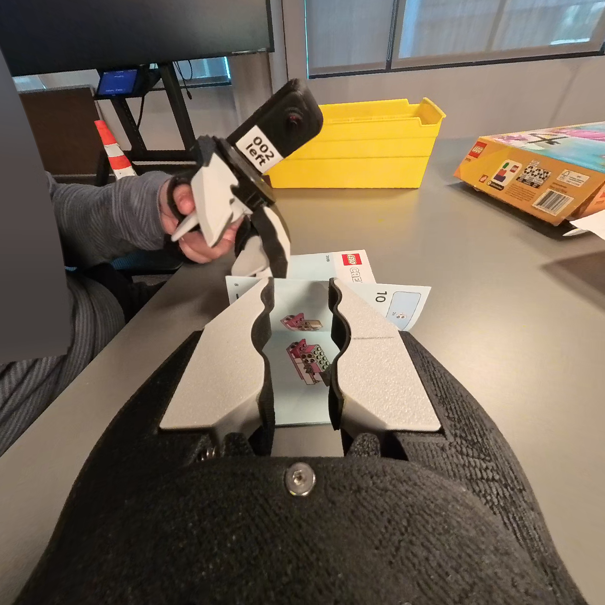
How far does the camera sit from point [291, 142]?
About 24 cm.
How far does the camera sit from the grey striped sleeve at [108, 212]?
About 28 cm.
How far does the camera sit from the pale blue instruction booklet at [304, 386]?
About 18 cm.
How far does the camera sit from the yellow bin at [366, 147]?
About 40 cm.
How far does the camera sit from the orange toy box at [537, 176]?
About 32 cm.
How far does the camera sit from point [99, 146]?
About 298 cm.
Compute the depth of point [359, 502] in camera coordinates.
About 5 cm.
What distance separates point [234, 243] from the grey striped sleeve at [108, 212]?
About 16 cm.
